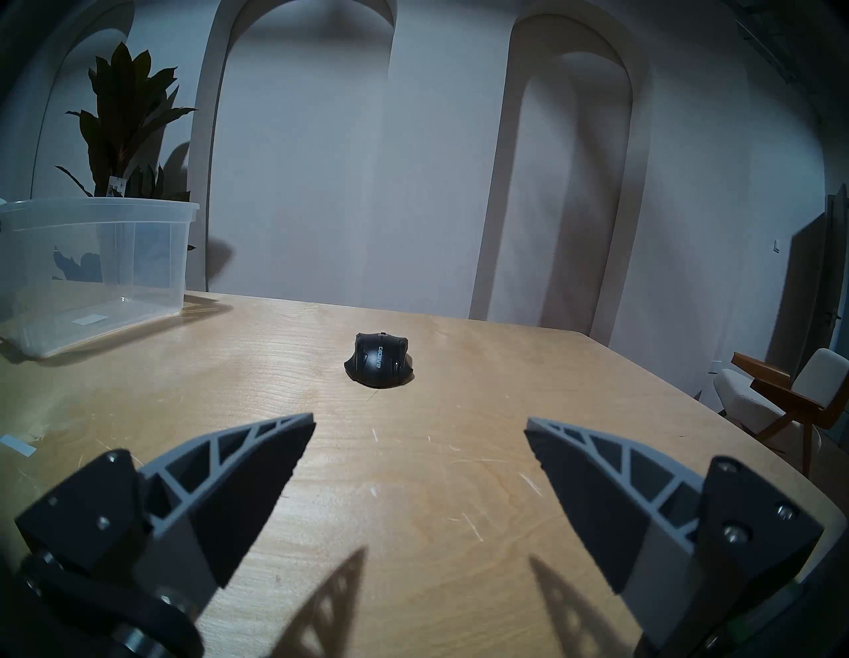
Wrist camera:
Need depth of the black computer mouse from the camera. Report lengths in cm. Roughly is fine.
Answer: Approximately 33cm
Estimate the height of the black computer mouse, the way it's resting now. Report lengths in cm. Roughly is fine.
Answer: Approximately 4cm
